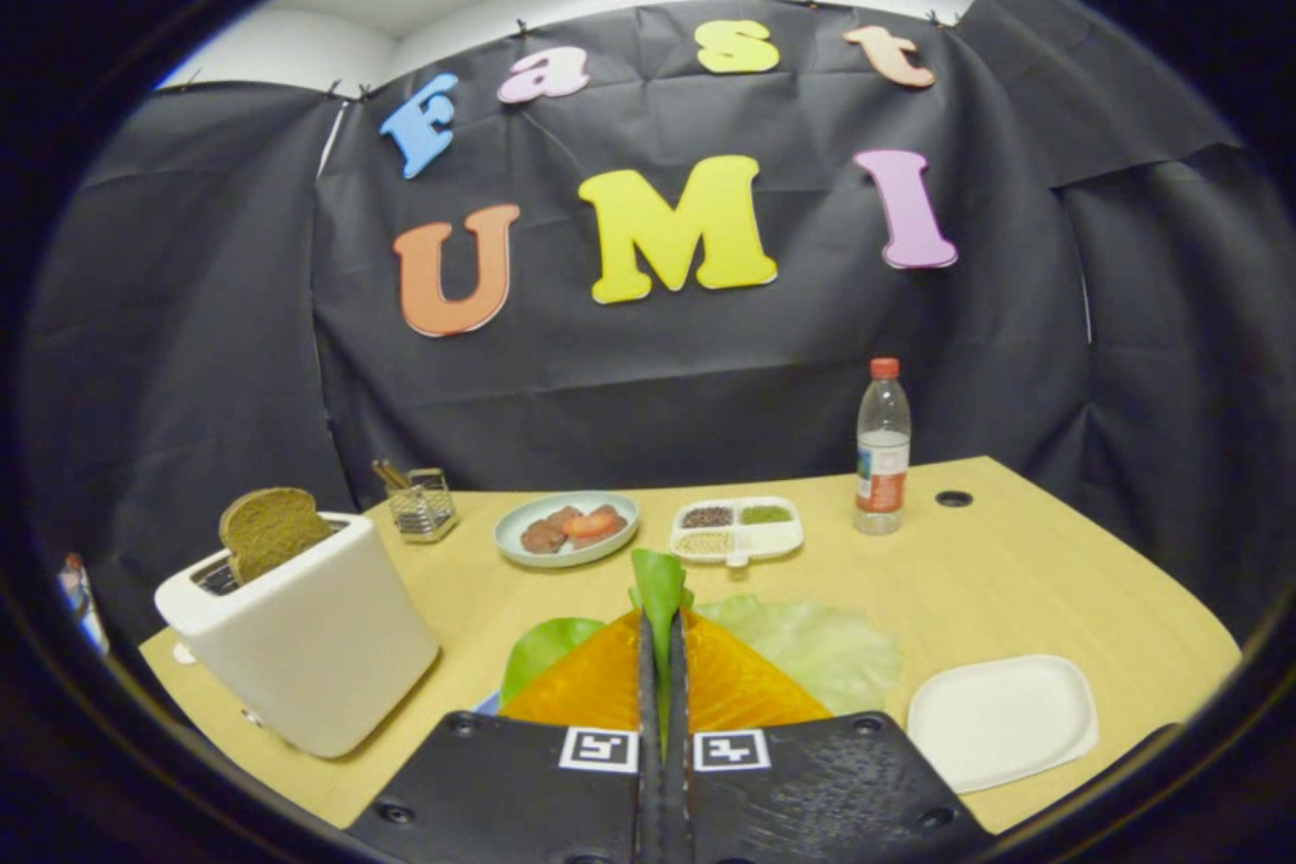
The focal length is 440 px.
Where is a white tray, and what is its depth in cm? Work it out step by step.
Location: (757, 540)
Endpoints: (670, 532), (802, 532)
Size in the image = 802 - 670 = 132 px
True size ≈ 16.2 cm
Depth = focal length · true size / size in the image = 440 · 16.2 / 132 = 54.0 cm
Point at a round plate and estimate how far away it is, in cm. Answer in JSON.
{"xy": [586, 498], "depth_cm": 66.1}
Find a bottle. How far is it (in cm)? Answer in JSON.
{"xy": [885, 418], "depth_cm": 45.3}
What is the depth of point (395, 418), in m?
0.86
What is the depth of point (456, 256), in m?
0.81
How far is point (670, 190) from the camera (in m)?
0.76
